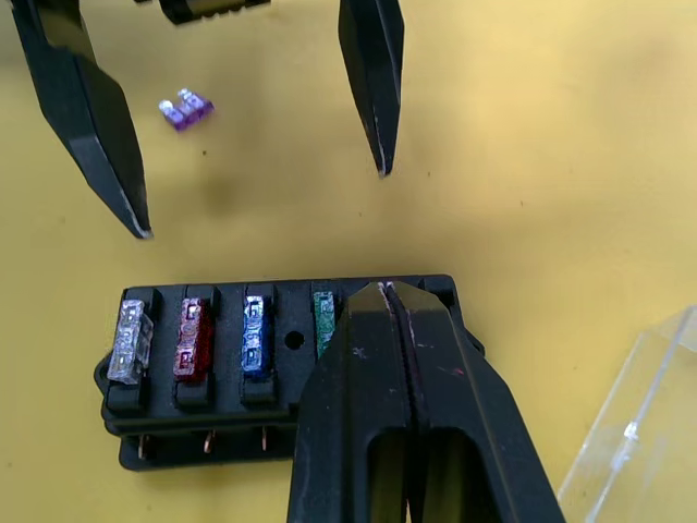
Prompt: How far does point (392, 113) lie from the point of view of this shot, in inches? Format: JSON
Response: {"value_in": 4.8}

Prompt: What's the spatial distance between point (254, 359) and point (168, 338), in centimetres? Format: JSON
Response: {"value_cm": 2.7}

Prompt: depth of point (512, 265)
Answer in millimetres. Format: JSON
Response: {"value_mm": 152}

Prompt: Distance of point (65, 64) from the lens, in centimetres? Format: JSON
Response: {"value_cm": 10.5}

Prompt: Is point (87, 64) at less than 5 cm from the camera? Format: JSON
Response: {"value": false}

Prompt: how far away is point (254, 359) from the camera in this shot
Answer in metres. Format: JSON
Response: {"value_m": 0.104}

